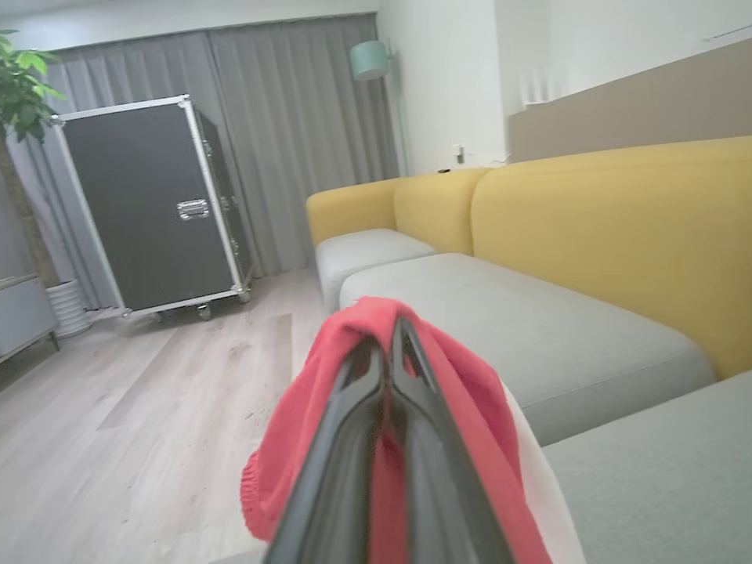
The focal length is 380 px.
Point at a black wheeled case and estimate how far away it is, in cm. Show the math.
Pixel: (141, 211)
Edges: (122, 105), (187, 306)
Size in the image = √((187 − 122)² + (306 − 105)²) = 211 px
Physical size ≈ 115.4 cm
Depth = focal length × physical size / size in the image = 380 × 115.4 / 211 = 207.8 cm
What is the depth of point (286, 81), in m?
3.154
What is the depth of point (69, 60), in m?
2.740
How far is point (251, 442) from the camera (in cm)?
116.3
